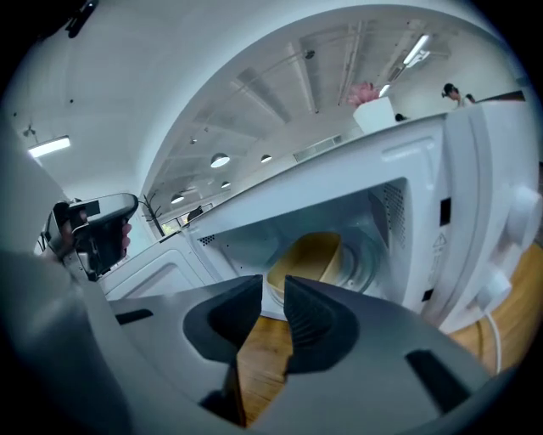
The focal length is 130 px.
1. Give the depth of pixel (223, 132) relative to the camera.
About 3.692 m from the camera.
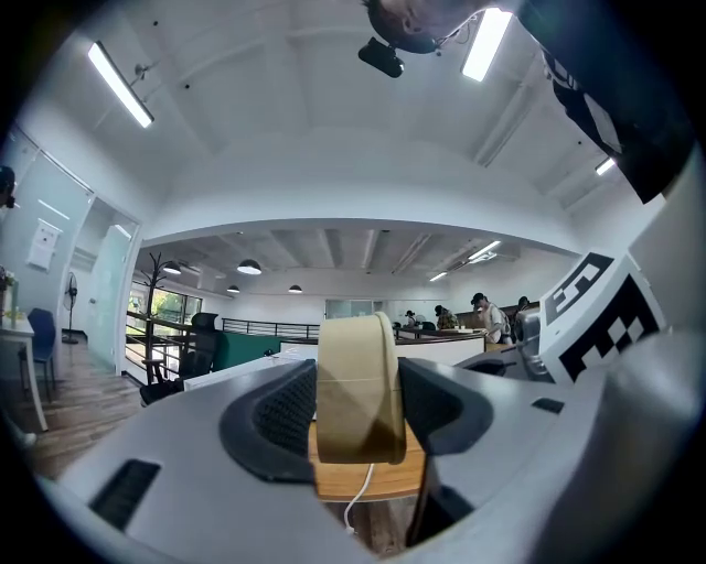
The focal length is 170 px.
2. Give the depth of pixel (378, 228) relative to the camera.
About 1.724 m from the camera.
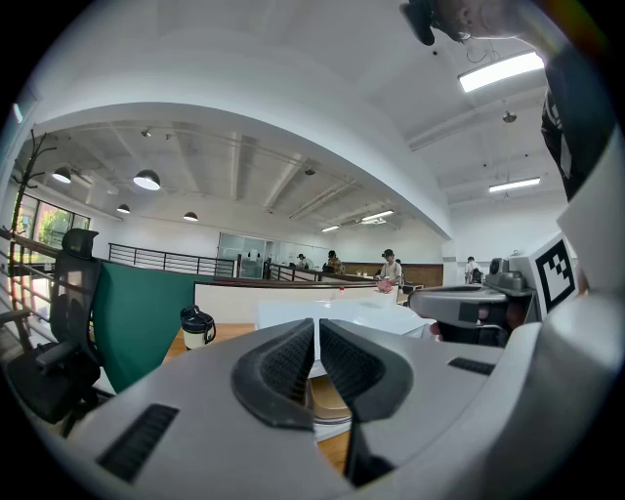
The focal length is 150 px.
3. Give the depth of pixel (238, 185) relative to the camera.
About 4.477 m from the camera.
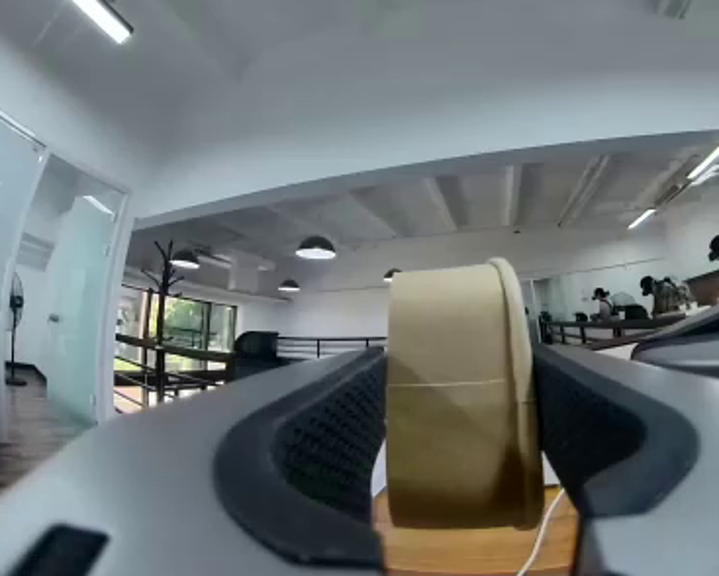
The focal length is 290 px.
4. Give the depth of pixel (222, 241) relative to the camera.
About 6.407 m from the camera.
